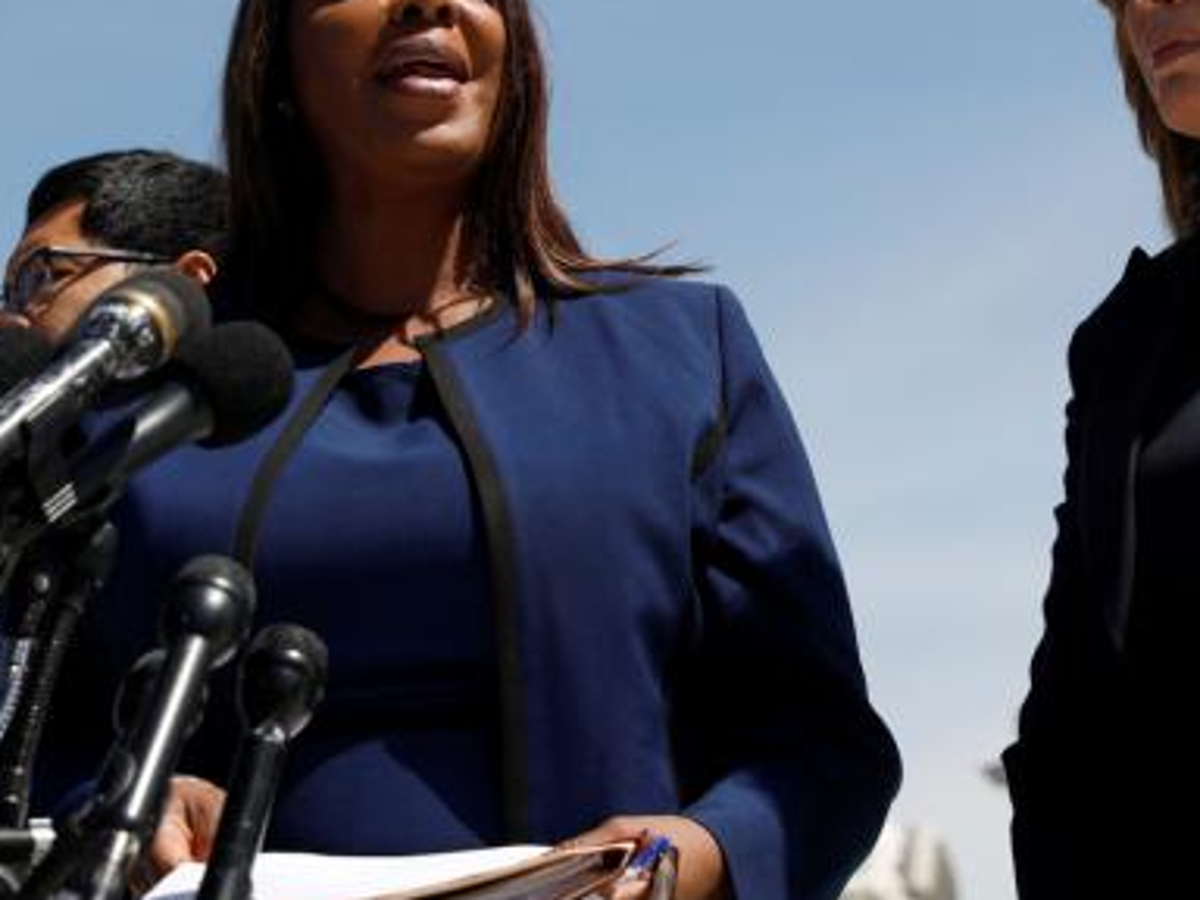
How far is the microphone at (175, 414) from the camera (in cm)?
338.3
